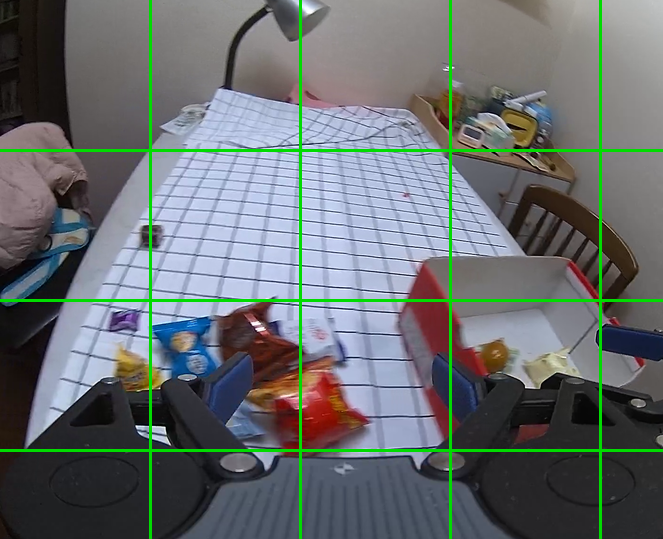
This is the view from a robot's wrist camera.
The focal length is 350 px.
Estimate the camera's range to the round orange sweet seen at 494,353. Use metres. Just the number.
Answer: 0.404
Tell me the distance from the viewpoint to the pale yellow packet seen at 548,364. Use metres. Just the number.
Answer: 0.388
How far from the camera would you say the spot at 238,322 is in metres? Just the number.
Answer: 0.358
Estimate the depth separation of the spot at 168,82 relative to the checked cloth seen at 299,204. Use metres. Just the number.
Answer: 0.343
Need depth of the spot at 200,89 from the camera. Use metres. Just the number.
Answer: 1.021
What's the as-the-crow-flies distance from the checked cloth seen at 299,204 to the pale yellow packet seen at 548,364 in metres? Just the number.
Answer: 0.485
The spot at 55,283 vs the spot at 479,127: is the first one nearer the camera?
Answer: Yes.
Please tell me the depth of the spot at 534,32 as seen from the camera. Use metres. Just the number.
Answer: 0.985
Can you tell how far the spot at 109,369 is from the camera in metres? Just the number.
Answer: 0.328
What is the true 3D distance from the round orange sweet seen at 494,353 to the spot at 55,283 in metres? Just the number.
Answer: 1.012
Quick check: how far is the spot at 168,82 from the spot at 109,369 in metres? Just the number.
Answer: 1.026
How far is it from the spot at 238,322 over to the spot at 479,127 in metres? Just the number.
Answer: 1.035
